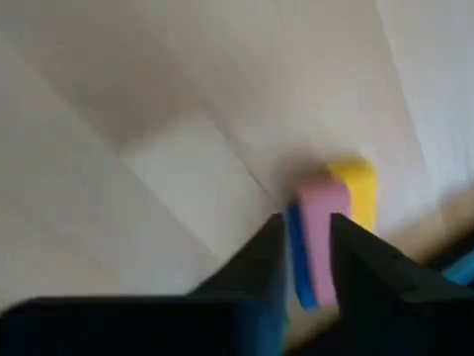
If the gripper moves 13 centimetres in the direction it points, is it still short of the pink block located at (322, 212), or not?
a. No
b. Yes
a.
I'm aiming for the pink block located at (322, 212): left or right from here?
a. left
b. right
b.
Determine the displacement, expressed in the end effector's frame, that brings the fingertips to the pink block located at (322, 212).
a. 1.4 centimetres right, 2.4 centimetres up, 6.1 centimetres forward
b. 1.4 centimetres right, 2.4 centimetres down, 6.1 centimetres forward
b.
